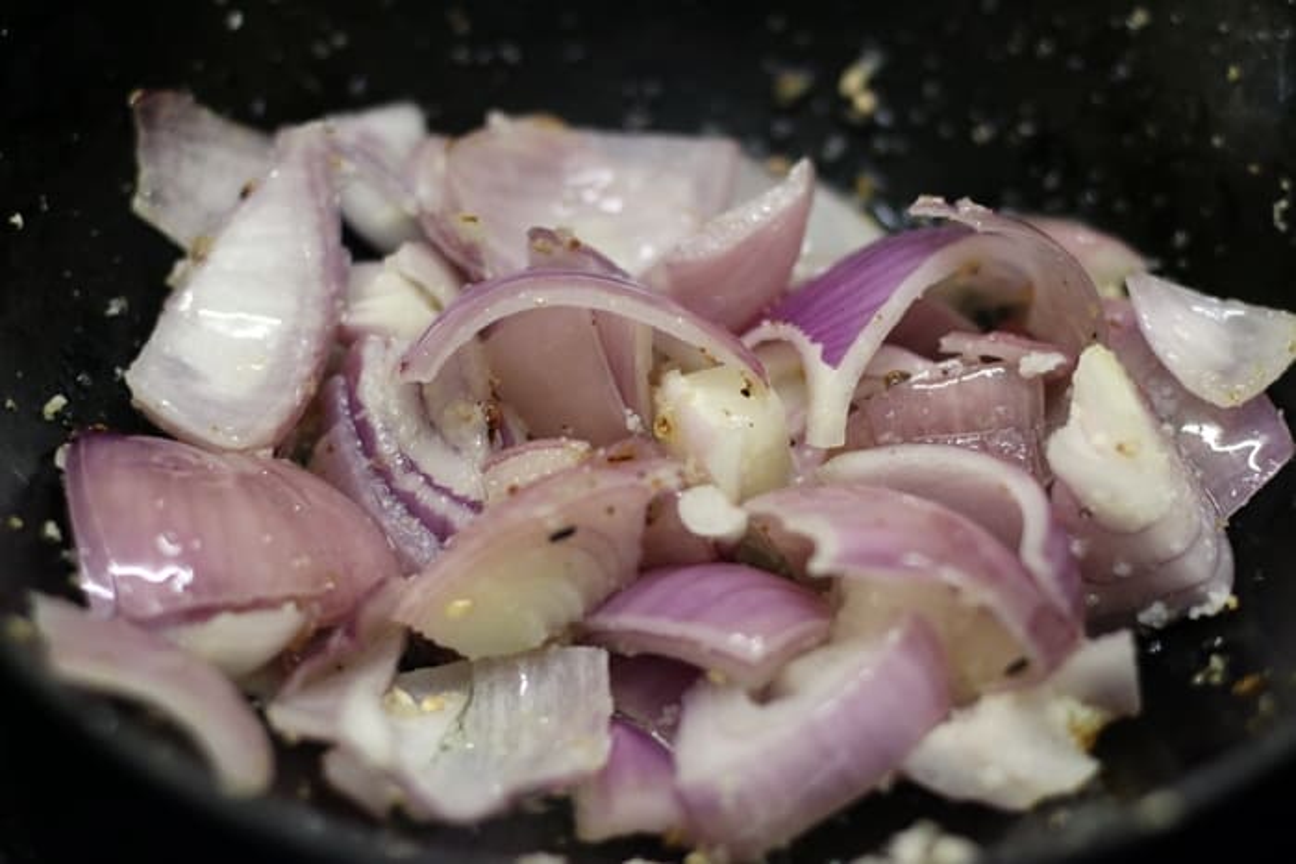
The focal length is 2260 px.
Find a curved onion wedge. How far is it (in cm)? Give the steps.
Pixel: (904, 276)
Endpoints: (748, 343), (1067, 254)
Span in the image = sqrt((1067 - 748)^2 + (343 - 254)^2) = 331 px
Physical span ≈ 4.1 cm
Depth = focal length * physical span / span in the image = 2260 * 4.1 / 331 = 28.0 cm
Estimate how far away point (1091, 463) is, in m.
0.26
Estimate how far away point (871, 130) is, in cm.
34.0
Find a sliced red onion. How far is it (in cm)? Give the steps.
Pixel: (565, 296)
Endpoints: (410, 348), (750, 352)
Span in the image = sqrt((750 - 410)^2 + (352 - 348)^2) = 340 px
Physical span ≈ 4.0 cm
Depth = focal length * physical span / span in the image = 2260 * 4.0 / 340 = 26.6 cm
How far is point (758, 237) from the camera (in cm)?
28.9
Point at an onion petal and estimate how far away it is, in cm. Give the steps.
Pixel: (252, 311)
Endpoints: (193, 441), (326, 134)
Span in the image = sqrt((326 - 193)^2 + (441 - 134)^2) = 335 px
Physical span ≈ 4.1 cm
Depth = focal length * physical span / span in the image = 2260 * 4.1 / 335 = 27.7 cm
